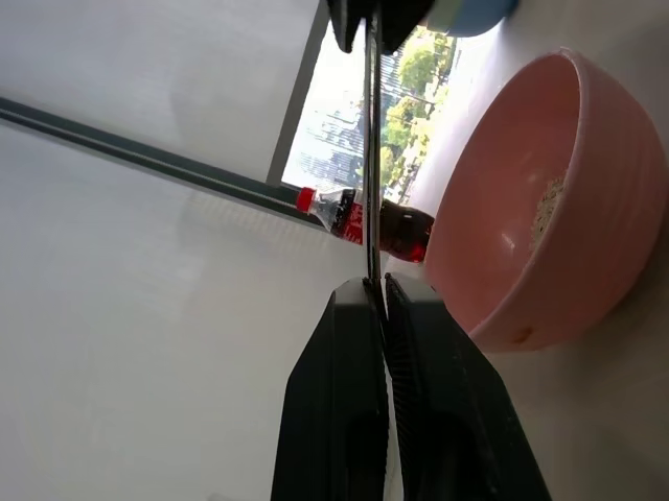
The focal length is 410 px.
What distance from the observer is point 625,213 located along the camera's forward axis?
130 mm

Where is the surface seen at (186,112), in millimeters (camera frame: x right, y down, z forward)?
(-306, -284, 828)

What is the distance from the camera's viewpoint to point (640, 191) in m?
0.132

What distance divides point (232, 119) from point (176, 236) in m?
0.264

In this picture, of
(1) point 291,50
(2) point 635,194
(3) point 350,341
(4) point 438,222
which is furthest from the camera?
(1) point 291,50

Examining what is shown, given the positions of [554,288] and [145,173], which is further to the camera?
[145,173]

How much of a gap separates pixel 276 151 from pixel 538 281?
770 mm

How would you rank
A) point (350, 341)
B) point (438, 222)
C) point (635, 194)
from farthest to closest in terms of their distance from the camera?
point (438, 222), point (635, 194), point (350, 341)

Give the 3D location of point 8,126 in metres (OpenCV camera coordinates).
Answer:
(-0.677, -0.258, 0.832)

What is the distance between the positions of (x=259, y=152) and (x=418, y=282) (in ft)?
2.631

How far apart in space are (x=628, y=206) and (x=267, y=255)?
751 millimetres

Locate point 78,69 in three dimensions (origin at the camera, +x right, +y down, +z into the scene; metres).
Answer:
(-0.521, -0.368, 0.814)

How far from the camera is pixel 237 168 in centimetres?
85.2

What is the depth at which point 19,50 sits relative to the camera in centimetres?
80.9

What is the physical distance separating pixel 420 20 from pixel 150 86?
84.6 centimetres

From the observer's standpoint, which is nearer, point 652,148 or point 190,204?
point 652,148

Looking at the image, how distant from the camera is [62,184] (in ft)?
2.691

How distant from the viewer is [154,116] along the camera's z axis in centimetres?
83.2

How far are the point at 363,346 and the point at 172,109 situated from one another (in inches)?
34.84

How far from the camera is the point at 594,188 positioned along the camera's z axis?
12.3 centimetres

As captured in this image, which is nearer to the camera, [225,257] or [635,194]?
[635,194]

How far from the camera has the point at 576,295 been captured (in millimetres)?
136

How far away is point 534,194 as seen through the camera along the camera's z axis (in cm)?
22.6
